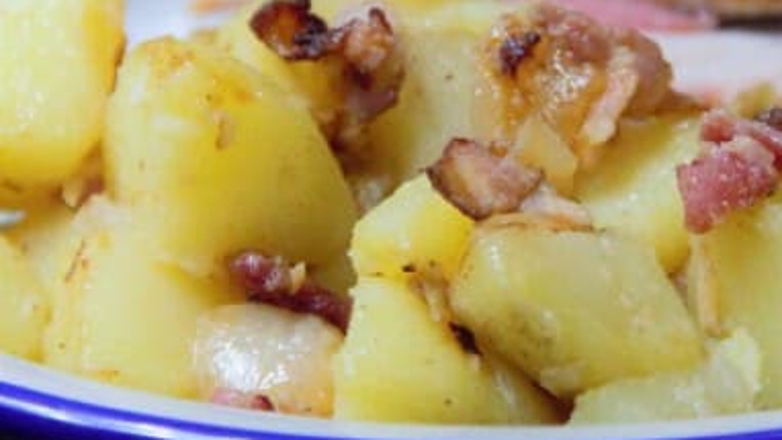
[request] In the real world, how long is the golden potato piece at x=572, y=305? Use centimetres. Digits only.
[reply] 3.0
[request] I'd like the distance from the camera to the golden potato piece at x=572, y=305. Use centimetres. Digits only.
[reply] 33.7
